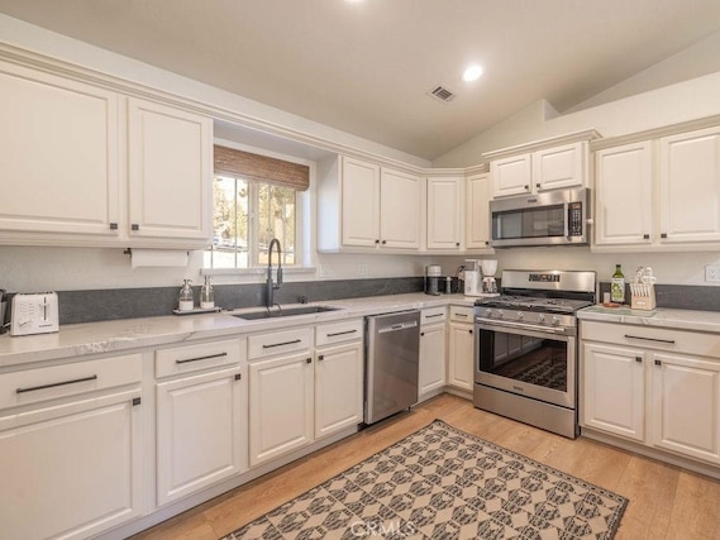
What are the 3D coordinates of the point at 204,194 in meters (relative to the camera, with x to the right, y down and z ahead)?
(-0.94, -0.46, 2.13)

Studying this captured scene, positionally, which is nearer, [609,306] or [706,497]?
[706,497]

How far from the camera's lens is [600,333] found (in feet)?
8.19

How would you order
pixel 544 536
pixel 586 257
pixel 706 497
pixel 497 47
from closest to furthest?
pixel 544 536, pixel 706 497, pixel 497 47, pixel 586 257

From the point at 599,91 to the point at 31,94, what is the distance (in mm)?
3985

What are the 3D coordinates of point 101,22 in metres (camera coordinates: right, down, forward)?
(-1.36, -1.31, 1.86)

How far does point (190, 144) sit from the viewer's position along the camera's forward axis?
207 centimetres

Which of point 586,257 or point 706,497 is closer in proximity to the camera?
point 706,497

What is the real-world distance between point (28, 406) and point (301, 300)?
5.86ft

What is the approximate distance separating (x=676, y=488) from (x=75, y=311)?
11.5ft

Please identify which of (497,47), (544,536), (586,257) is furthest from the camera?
(586,257)

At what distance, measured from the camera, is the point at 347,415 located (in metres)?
2.50

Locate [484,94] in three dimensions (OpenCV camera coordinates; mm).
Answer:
(1078, -1532, 3126)

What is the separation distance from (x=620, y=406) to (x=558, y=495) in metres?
0.86

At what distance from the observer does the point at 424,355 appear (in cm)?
310

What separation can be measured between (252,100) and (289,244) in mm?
1147

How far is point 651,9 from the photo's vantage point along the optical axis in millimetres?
2346

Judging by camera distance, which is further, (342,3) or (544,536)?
(342,3)

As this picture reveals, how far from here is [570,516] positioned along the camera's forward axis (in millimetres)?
1805

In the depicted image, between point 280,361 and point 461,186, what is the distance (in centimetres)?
259

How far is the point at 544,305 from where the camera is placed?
109 inches

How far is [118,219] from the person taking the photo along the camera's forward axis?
1.84 metres

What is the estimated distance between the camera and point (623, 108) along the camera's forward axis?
2.97m
